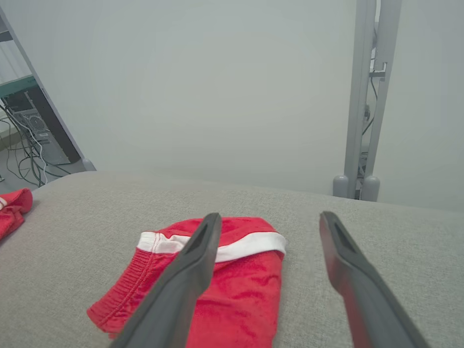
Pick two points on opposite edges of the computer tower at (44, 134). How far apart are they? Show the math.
True span ≈ 39.0 cm
Endpoints: (19, 91), (62, 163)
Span in the image = √((62 − 19)² + (163 − 91)²) = 84 px
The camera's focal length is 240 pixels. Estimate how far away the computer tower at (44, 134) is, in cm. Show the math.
Depth = focal length × true span ÷ span in the image = 240 × 39.0 ÷ 84 = 111.4 cm
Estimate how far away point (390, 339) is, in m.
0.056
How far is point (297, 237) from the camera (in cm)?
29.5
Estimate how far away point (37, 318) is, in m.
0.243
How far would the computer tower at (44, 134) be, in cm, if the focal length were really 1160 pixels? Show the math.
Depth = focal length × true span ÷ span in the image = 1160 × 39.0 ÷ 84 = 538.6 cm
